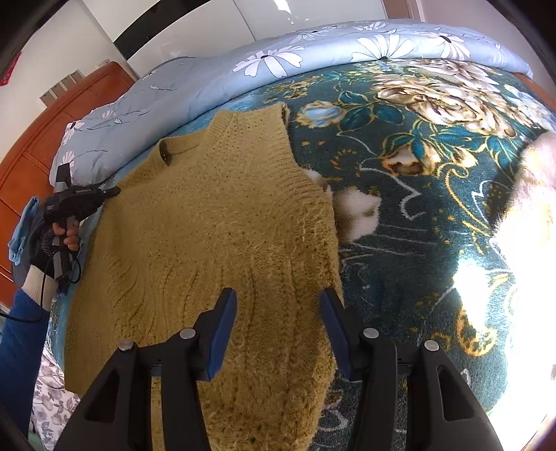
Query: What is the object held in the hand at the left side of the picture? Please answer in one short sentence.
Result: It is a black hand-held gripper device.
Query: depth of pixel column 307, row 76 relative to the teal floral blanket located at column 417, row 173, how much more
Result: Around 0.20 m
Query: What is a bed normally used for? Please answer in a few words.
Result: Sleeping and resting.
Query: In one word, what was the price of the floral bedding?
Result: Unknown; the photo cannot show its price.
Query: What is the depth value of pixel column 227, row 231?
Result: Around 0.18 m
